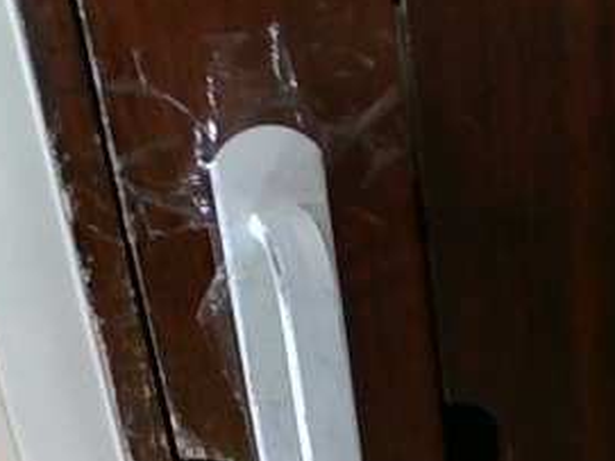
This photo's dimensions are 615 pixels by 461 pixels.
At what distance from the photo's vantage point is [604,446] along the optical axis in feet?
0.93

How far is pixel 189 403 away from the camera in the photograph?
9.76 inches

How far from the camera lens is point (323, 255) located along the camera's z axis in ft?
0.70

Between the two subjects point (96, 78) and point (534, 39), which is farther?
point (534, 39)

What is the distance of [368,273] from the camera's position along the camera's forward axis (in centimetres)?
25.3

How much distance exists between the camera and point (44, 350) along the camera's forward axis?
245 millimetres

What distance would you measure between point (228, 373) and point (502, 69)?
0.377 feet

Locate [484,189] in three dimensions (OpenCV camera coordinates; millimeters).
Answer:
(51, -11, 256)

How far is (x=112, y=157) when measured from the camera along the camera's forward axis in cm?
23.1

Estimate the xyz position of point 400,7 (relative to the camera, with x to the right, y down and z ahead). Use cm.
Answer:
(2.5, -5.8, 24.1)

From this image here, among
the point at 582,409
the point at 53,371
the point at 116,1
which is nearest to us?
the point at 116,1

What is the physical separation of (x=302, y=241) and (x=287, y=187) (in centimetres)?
2.6

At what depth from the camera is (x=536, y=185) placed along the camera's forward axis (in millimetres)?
259

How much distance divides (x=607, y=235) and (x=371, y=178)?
0.259 feet

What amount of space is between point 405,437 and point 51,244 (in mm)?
119

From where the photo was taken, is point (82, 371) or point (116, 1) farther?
point (82, 371)

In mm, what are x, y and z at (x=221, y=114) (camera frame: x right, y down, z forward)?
(-22, -30, 235)

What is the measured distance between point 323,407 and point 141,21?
10.6 cm

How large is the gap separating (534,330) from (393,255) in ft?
0.18

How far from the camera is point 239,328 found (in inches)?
9.54

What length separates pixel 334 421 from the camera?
0.22 meters

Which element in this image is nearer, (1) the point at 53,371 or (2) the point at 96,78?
(2) the point at 96,78

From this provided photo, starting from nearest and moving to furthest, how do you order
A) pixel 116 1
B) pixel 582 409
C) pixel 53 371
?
pixel 116 1
pixel 53 371
pixel 582 409
